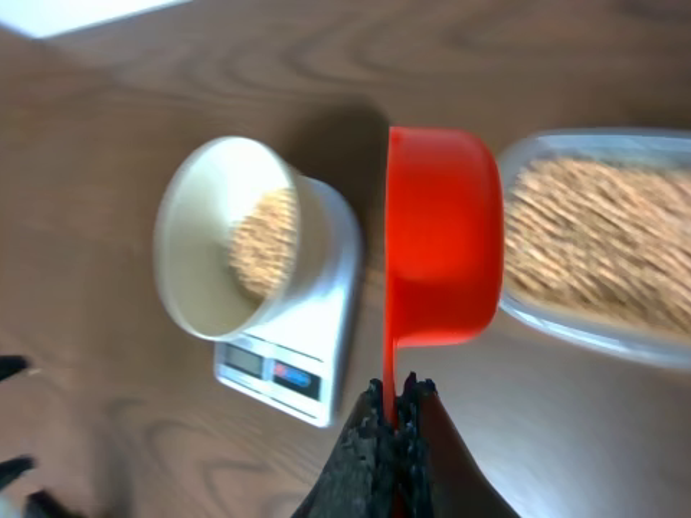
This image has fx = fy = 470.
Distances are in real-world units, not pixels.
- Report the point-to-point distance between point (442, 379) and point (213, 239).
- 10.0 in
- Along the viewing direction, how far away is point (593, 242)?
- 10.4 in
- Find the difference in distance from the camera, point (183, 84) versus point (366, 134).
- 7.5 in
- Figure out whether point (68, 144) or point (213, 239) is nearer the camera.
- point (213, 239)
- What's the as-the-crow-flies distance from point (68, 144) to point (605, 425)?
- 34.4 in
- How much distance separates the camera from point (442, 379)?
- 14.6 in
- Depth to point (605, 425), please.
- 11.7 in
